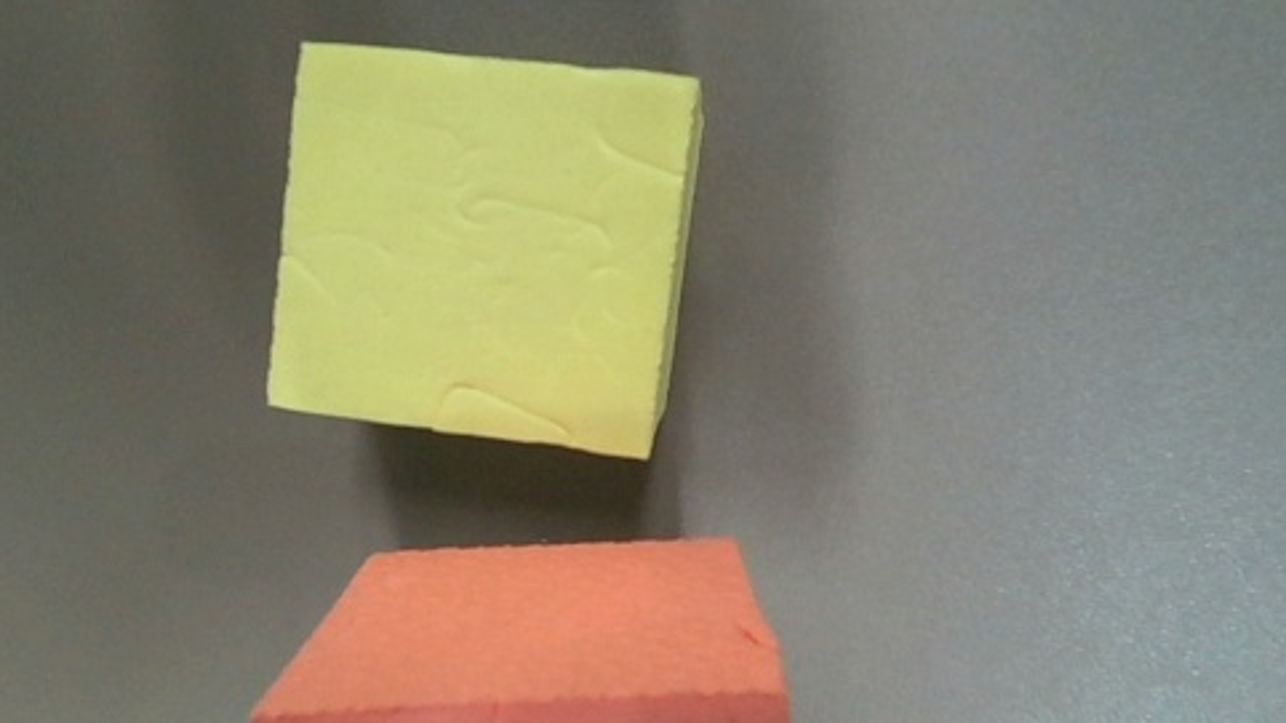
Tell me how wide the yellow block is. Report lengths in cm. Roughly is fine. 6 centimetres wide.
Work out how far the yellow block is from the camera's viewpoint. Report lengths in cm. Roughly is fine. Maybe 16 centimetres.
